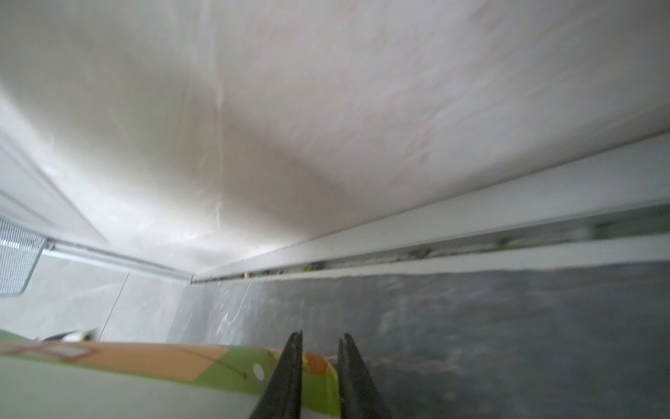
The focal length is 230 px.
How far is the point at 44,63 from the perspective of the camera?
90 mm

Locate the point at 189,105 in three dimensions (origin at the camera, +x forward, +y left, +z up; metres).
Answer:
(0.096, 0.053, 0.040)

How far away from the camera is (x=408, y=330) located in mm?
99

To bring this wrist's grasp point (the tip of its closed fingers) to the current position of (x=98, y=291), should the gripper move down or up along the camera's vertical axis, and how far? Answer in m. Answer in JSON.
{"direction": "down", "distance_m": 0.194}

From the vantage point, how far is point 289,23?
6.1cm

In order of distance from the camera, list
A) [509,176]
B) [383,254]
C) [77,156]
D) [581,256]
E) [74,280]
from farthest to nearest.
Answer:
1. [74,280]
2. [77,156]
3. [383,254]
4. [509,176]
5. [581,256]

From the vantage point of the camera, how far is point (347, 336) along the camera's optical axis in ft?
0.29

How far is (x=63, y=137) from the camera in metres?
0.14

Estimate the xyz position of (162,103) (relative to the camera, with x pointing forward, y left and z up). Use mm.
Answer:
(98, 66, 41)

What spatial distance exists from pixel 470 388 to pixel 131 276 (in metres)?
1.02

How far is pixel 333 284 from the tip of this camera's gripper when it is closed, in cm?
5.7

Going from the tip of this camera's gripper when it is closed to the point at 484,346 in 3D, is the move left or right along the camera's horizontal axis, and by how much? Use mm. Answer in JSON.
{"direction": "right", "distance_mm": 54}

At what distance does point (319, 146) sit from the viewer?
10.3 centimetres

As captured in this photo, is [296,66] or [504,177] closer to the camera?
[296,66]

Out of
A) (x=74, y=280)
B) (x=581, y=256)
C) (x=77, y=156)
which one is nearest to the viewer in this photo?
(x=581, y=256)

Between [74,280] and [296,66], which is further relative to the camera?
[74,280]

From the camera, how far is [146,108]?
0.10m

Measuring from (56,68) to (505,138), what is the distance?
169 millimetres

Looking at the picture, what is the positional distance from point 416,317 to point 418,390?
24mm

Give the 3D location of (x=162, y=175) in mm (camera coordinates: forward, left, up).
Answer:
(161, 109, 22)

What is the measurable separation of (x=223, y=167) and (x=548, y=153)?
14.6 centimetres

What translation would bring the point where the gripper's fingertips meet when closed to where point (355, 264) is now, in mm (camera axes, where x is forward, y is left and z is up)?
(51, -22, 18)

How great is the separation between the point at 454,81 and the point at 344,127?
3.7 cm

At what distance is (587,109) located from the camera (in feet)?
0.21

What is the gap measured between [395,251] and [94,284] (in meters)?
1.00

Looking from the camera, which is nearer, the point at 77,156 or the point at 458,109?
the point at 458,109

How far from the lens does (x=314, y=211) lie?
0.537ft
